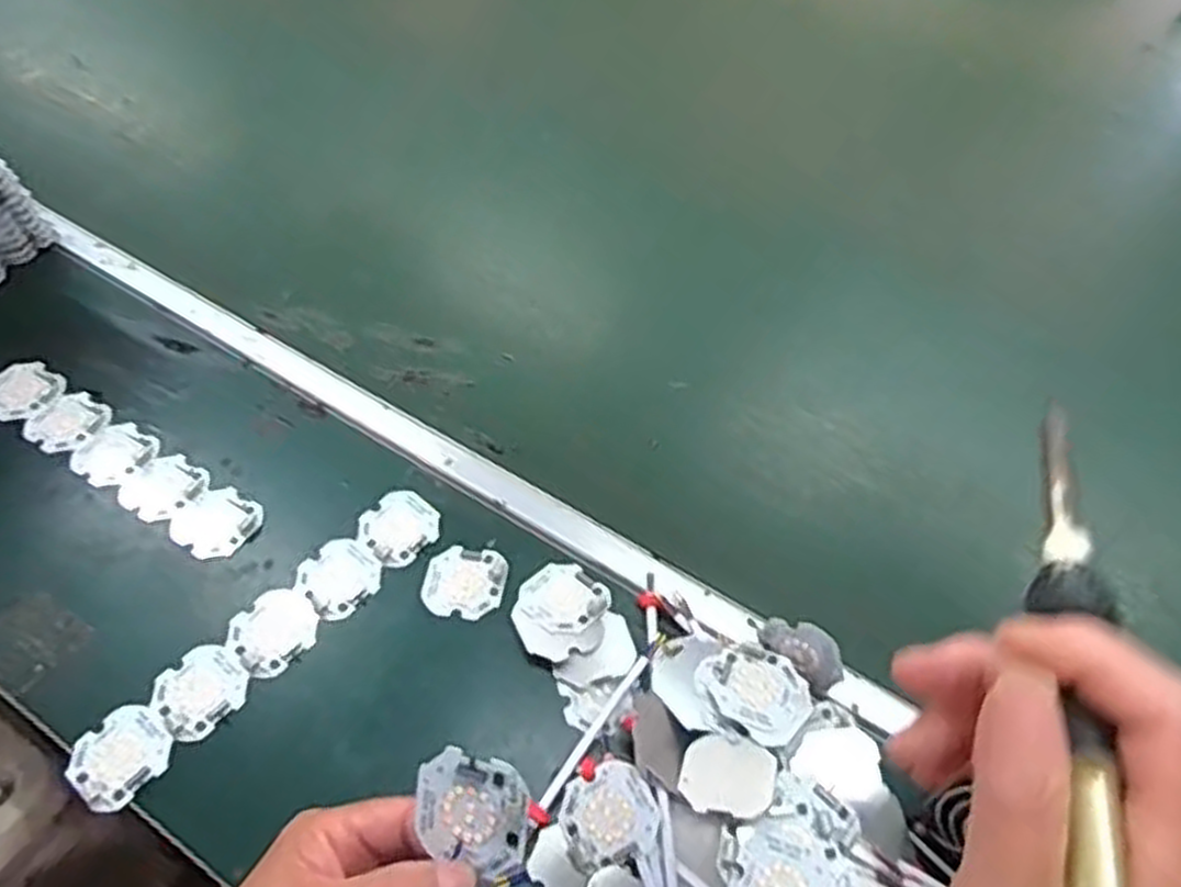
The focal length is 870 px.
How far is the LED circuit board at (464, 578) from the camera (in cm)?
52.7
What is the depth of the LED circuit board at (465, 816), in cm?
33.7
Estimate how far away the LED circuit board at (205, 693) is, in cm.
48.2
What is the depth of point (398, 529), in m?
0.55
